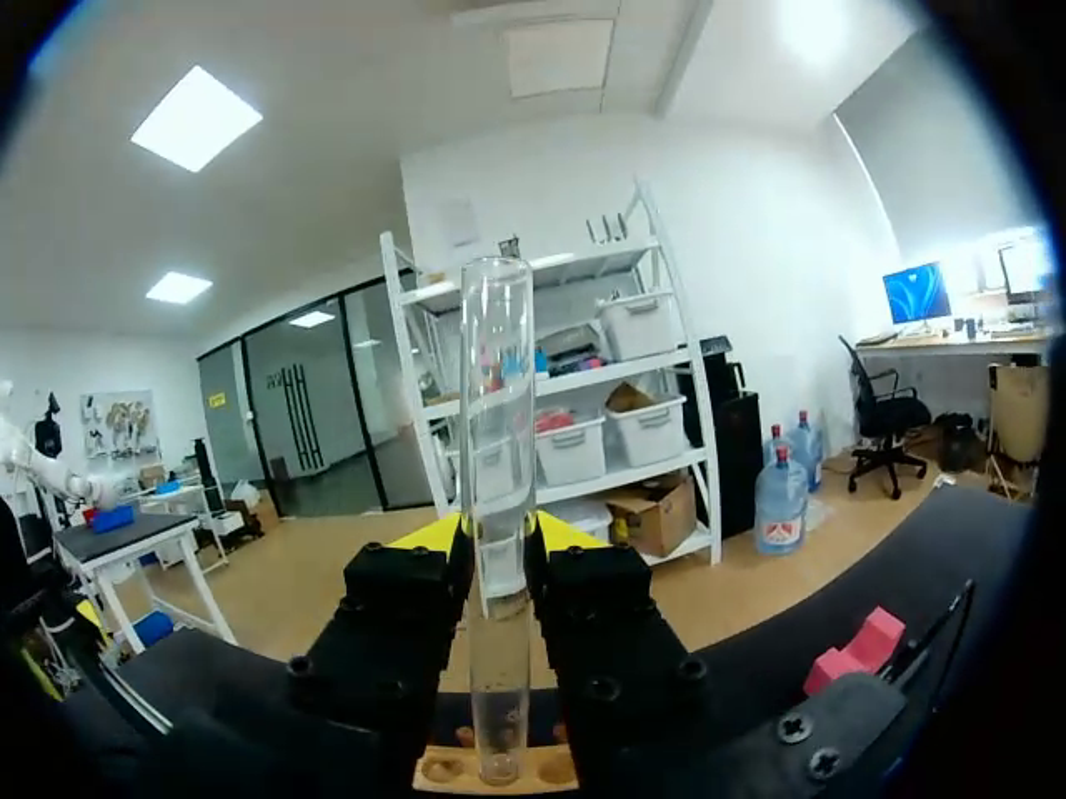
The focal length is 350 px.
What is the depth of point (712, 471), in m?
1.275
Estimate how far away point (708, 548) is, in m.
1.415
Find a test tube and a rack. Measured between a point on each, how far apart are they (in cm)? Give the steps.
Test tube: at (497, 370), depth ~ 10.6 cm
Rack: at (612, 257), depth ~ 137.0 cm
Offset across the image ~ 69.6 cm
Depth offset = 137.0 - 10.6 = 126.4 cm
Total distance = sqrt(offset across the image**2 + depth offset**2) = sqrt(69.6**2 + 126.4**2) = 144.3 cm
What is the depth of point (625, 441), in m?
1.290
